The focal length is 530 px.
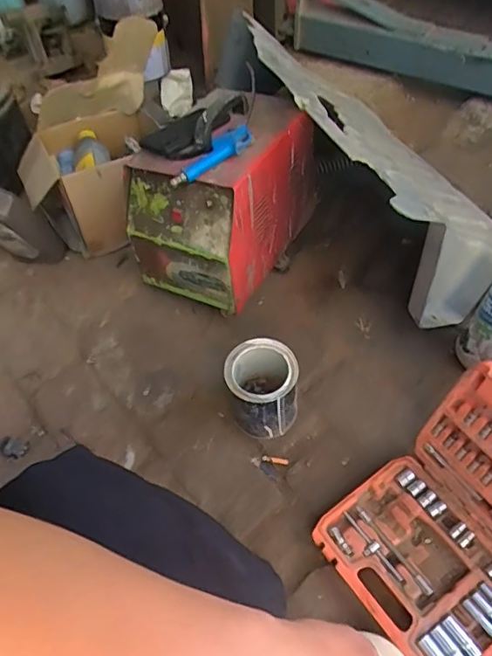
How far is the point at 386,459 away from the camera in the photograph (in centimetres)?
80.1

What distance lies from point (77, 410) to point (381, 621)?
577 mm

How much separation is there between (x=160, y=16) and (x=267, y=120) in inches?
18.58

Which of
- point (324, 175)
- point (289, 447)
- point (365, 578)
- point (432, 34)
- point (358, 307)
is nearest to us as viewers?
point (365, 578)

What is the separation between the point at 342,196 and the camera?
3.779 feet

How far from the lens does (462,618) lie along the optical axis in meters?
0.657

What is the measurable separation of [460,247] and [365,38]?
2.551 ft

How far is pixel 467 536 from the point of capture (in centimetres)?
71.3

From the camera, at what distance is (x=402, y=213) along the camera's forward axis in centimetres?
69.3

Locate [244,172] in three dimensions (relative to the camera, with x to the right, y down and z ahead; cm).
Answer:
(-0.2, -23.8, 80.7)

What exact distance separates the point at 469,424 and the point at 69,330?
0.713 m

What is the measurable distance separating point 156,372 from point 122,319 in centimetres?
14.4

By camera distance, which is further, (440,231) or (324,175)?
(324,175)

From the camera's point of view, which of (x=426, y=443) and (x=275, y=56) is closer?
(x=426, y=443)

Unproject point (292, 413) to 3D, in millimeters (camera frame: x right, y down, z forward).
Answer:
(75, 137, 841)

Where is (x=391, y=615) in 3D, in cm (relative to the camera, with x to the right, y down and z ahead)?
(18.3, 36.1, 66.2)

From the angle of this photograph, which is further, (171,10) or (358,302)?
(171,10)

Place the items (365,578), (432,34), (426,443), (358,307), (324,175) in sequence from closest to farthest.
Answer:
(365,578) < (426,443) < (358,307) < (324,175) < (432,34)

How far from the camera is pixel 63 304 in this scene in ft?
3.403

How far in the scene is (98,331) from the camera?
969 millimetres

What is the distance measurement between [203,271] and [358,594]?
1.750 feet

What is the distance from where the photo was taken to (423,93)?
1.407 meters

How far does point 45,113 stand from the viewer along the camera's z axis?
1.035 m
